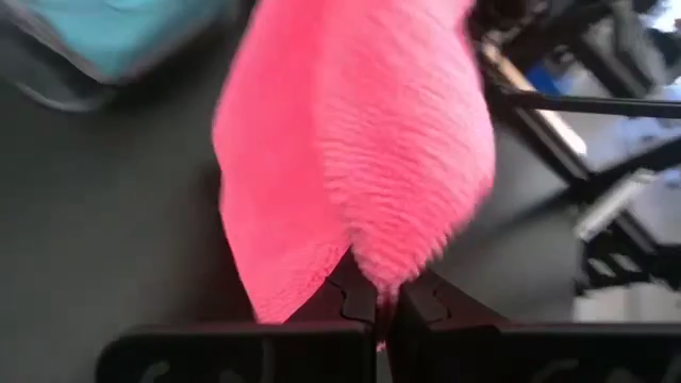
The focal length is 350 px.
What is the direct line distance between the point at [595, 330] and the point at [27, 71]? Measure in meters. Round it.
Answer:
Roughly 0.36 meters.
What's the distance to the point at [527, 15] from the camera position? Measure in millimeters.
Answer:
Roughly 556 millimeters.
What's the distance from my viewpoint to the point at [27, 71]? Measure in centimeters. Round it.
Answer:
Roughly 26 centimeters.
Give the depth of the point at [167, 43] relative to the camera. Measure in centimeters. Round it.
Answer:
Roughly 30 centimeters.
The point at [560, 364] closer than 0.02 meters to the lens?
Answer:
Nope.
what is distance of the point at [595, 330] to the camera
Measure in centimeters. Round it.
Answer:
Roughly 4 centimeters.
